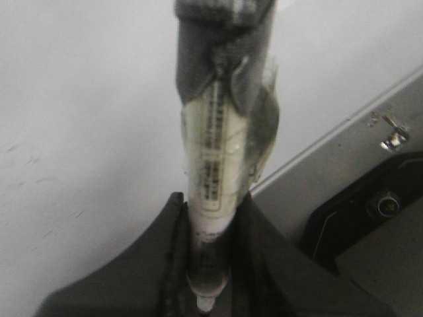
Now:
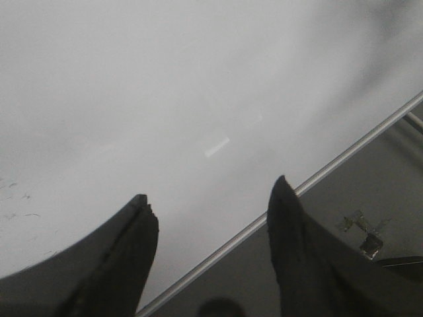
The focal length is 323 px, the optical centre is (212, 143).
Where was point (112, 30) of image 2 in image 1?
out of view
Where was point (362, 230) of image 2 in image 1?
[389, 124]
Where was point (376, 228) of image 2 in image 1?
[404, 123]
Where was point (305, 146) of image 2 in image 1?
[385, 58]
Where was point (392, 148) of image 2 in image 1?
out of view
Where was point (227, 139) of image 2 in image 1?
[290, 59]
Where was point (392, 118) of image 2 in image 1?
out of view
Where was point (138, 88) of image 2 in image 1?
out of view
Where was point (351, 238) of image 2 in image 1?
[376, 133]
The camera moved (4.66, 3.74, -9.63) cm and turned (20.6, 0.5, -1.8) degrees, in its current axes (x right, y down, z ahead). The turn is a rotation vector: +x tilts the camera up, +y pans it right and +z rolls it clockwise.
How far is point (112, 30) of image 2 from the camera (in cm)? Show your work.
In image 1: out of view, so can't triangulate
Depth ~ 28.2 cm
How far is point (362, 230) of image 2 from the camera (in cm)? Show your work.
In image 1: (389, 124)
Lens distortion: small
Without the rotation = (389, 124) rotated by (-20.6, -0.5, 1.8) degrees = (392, 249)
Parallax in x = 392 - 362 = 30 px
Pixels from centre = 392 - 212 = 180 px
Depth = (focal length * move right - pixels from centre * move ahead) / parallax = (323 * 4.66 - 180 * (-9.63)) / 30 = (1505.18 - (-1733.4)) / 30 = 3238.58 / 30 = 108.0 cm
